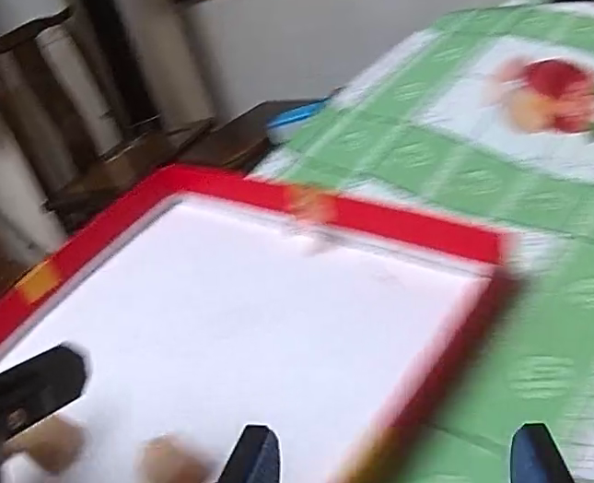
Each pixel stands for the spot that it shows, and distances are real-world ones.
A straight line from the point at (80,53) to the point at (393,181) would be 162.1 cm long.
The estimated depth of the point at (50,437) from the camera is 22.4 cm.
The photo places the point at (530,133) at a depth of 34.3 cm.
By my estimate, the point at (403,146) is 36.4 cm from the camera.
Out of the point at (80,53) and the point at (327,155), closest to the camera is the point at (327,155).
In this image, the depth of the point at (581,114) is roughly 34.2 cm.
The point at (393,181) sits 34.6 cm from the camera.
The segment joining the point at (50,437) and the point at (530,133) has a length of 32.7 cm.
